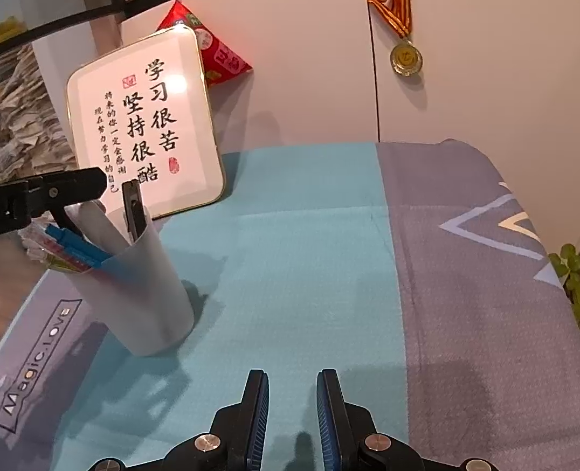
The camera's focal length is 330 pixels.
Q1. Can you tell me whether the point at (142,217) or the point at (422,265) is closer to the camera?
A1. point at (142,217)

Q2. Distance from camera: which is greater, the point at (69,100) or the white pen cup?
A2. point at (69,100)

